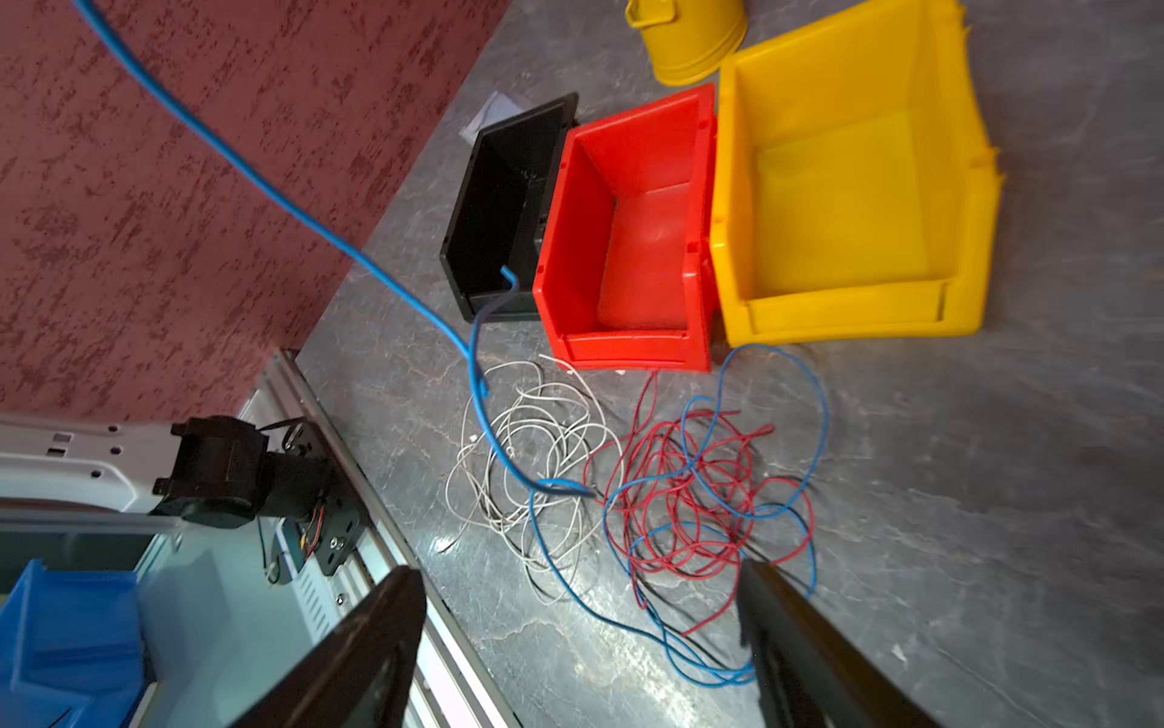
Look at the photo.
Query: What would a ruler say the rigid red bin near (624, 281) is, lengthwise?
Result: Probably 182 millimeters.
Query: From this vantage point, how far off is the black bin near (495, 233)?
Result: Depth: 428 millimeters.
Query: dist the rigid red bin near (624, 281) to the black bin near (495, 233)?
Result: They're about 157 millimeters apart.
